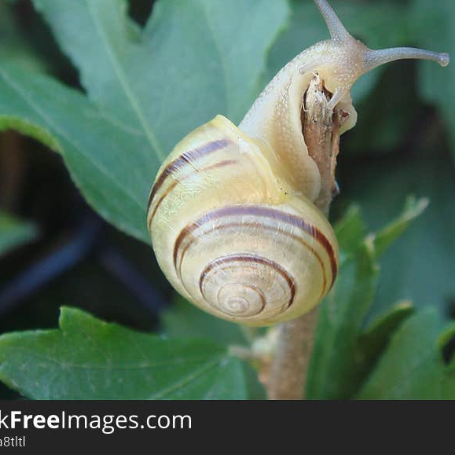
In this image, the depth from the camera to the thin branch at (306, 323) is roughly 0.127 meters.
